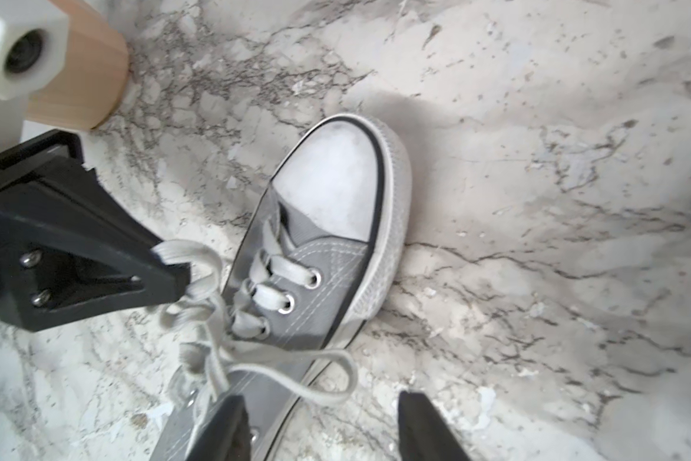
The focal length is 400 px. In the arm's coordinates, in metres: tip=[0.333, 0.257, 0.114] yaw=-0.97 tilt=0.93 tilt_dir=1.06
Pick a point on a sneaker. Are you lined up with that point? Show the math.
Sneaker: at (313, 273)
Where the gripper would land if it went straight down: (437, 386)
Gap right in the picture ~ -0.041 m
Gap up in the picture ~ 0.045 m
Picture right, in the arm's axes = (cos(yaw), sin(yaw)) = (cos(-0.97), sin(-0.97)) = (0.565, -0.825)
Picture up, in the arm's axes = (-sin(yaw), cos(yaw)) = (0.825, 0.565)
Move = gap right * picture right + gap up * picture up = -0.041 * (0.565, -0.825) + 0.045 * (0.825, 0.565) = (0.014, 0.059) m
New position = tip + move = (0.333, 0.257) + (0.014, 0.059) = (0.347, 0.316) m
Length of the move = sqrt(0.014**2 + 0.059**2) = 0.061 m
Lined up (within 0.02 m)? 0.061 >= 0.02, so no
